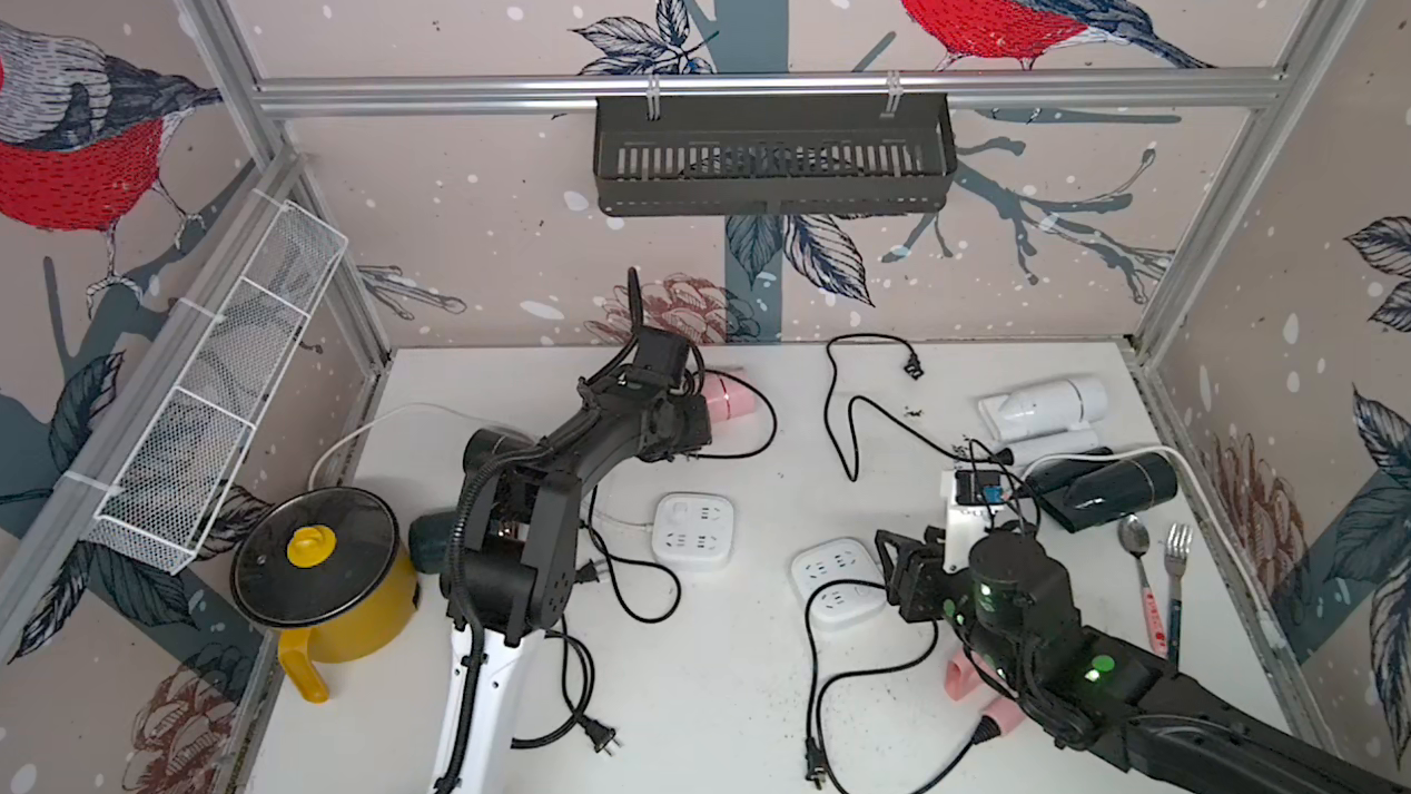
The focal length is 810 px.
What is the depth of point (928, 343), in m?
1.254
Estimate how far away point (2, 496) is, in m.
0.644
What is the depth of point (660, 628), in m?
0.935
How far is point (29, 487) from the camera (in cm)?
66.6
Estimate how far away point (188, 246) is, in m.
0.869
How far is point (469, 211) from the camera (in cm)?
109.0
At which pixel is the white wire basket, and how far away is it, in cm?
(160, 506), 73.2 cm
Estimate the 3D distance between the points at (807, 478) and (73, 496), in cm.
76.4
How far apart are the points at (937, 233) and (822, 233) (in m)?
0.162
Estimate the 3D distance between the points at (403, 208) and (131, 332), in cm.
39.8
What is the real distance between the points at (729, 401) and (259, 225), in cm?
59.2
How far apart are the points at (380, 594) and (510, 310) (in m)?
0.523
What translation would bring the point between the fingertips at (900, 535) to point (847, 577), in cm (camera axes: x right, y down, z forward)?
-3.3, 6.9, 13.0
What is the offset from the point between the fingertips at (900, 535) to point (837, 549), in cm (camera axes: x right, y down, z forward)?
-4.1, 4.1, 15.8
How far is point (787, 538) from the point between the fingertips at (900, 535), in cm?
20.9
